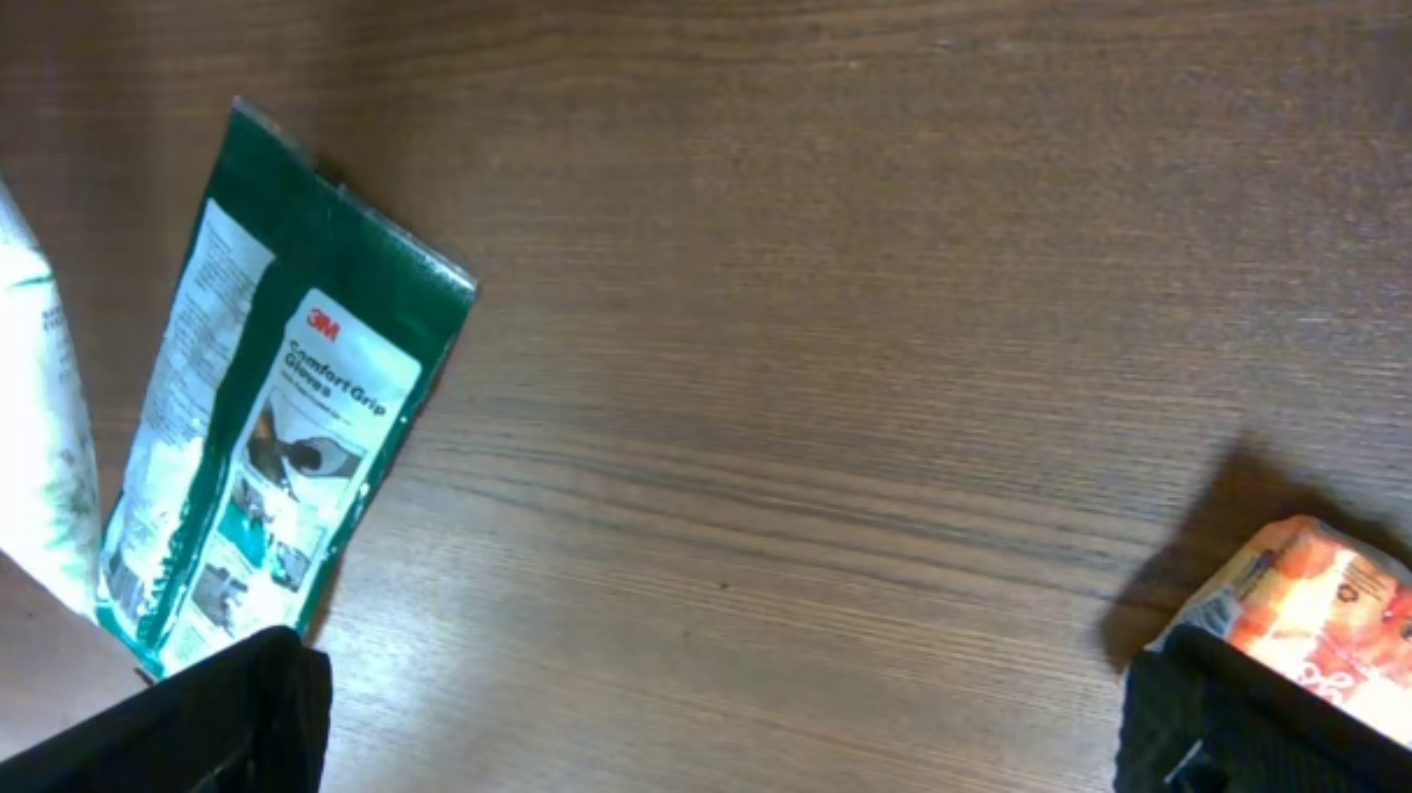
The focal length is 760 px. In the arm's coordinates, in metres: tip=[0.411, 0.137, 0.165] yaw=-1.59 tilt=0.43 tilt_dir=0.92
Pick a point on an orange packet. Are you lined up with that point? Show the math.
Orange packet: at (1320, 608)
Spot straight below the gripper: (866, 417)
Gap right in the picture ~ 0.122 m
Gap up in the picture ~ -0.037 m
Picture right, in the arm's axes = (cos(yaw), sin(yaw)) = (cos(-1.59), sin(-1.59)) = (-0.019, -1.000)
Picture up, in the arm's axes = (-sin(yaw), cos(yaw)) = (1.000, -0.019)
Move = gap right * picture right + gap up * picture up = 0.122 * (-0.019, -1.000) + (-0.037) * (1.000, -0.019) = (-0.039, -0.121) m
New position = tip + move = (0.411, 0.137) + (-0.039, -0.121) = (0.372, 0.016) m
Length of the move = sqrt((-0.039)**2 + (-0.121)**2) = 0.127 m
Lined up (within 0.02 m)? 0.127 >= 0.02, so no
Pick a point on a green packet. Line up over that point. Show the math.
Green packet: at (322, 305)
Spot straight below the gripper: (866, 417)
Gap right in the picture ~ -0.224 m
Gap up in the picture ~ 0.034 m
Picture right, in the arm's axes = (cos(yaw), sin(yaw)) = (cos(-1.59), sin(-1.59)) = (-0.019, -1.000)
Picture up, in the arm's axes = (-sin(yaw), cos(yaw)) = (1.000, -0.019)
Move = gap right * picture right + gap up * picture up = -0.224 * (-0.019, -1.000) + 0.034 * (1.000, -0.019) = (0.038, 0.223) m
New position = tip + move = (0.411, 0.137) + (0.038, 0.223) = (0.449, 0.360) m
Length of the move = sqrt(0.038**2 + 0.223**2) = 0.226 m
Already lined up (within 0.02 m)? 0.226 >= 0.02, so no
